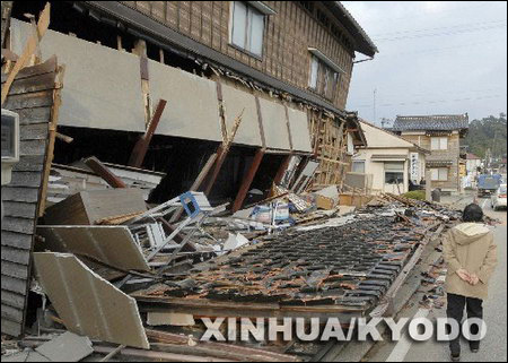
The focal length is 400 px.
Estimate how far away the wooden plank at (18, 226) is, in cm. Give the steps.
Opposite edges: (1, 223), (34, 227)
True span ≈ 37.4 cm
Apparent span = sqrt((34 - 1)^2 + (227 - 223)^2) = 33 px
Distance = focal length * true span / apparent span = 400 * 37.4 / 33 = 453.3 cm
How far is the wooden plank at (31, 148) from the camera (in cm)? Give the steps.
Opposite edges: (19, 148), (45, 147)
True span ≈ 30.0 cm
Apparent span = sqrt((45 - 19)^2 + (148 - 147)^2) = 26 px
Distance = focal length * true span / apparent span = 400 * 30.0 / 26 = 461.5 cm
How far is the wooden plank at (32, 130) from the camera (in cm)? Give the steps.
Opposite edges: (19, 132), (48, 130)
True span ≈ 32.8 cm
Apparent span = sqrt((48 - 19)^2 + (132 - 130)^2) = 29 px
Distance = focal length * true span / apparent span = 400 * 32.8 / 29 = 452.4 cm
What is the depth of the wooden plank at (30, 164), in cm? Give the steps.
Opposite edges: (15, 163), (43, 164)
True span ≈ 32.0 cm
Apparent span = sqrt((43 - 15)^2 + (164 - 163)^2) = 28 px
Distance = focal length * true span / apparent span = 400 * 32.0 / 28 = 457.1 cm
